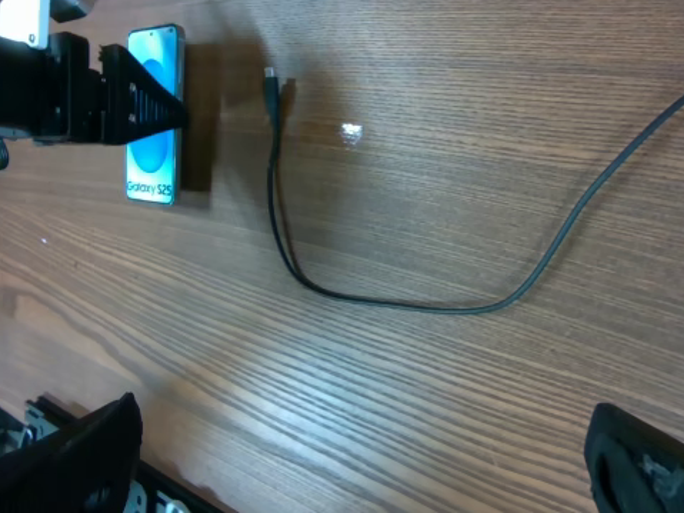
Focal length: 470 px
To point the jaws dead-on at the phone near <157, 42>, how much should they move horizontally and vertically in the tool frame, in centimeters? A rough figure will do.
It's 17cm to the left and 7cm up.
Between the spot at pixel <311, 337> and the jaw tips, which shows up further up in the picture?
The spot at pixel <311, 337> is further up in the picture.
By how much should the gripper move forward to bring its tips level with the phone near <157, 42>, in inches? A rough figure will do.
13in from the fingertips.
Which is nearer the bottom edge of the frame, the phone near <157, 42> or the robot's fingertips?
The robot's fingertips are nearer the bottom of the frame than the phone near <157, 42>.
